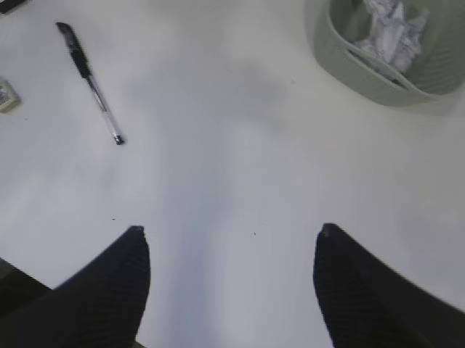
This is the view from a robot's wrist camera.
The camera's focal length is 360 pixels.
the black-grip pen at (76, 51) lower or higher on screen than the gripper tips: Higher.
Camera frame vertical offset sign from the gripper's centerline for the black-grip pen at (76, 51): Up.
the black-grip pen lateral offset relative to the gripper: Left 16.3 centimeters.
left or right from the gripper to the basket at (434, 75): Right.
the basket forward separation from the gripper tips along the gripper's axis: 28.0 centimeters.
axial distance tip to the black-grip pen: 31.5 centimeters.
